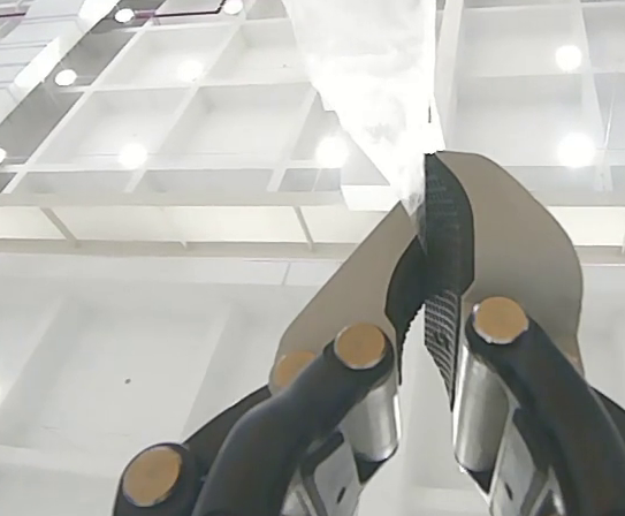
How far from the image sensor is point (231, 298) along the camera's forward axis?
4658mm

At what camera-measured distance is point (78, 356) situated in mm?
4994

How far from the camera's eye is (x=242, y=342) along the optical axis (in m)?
4.466

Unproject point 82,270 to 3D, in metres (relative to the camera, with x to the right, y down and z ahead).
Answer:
(-1.879, 0.134, 5.261)

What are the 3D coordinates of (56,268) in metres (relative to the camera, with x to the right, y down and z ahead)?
(-2.117, 0.121, 5.370)

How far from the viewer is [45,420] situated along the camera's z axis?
4.881m

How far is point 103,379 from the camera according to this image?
15.900 ft

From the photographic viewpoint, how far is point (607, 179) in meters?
3.734

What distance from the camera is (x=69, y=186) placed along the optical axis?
205.36 inches

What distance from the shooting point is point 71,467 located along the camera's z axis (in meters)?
4.623

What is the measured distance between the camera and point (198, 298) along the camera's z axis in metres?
4.790
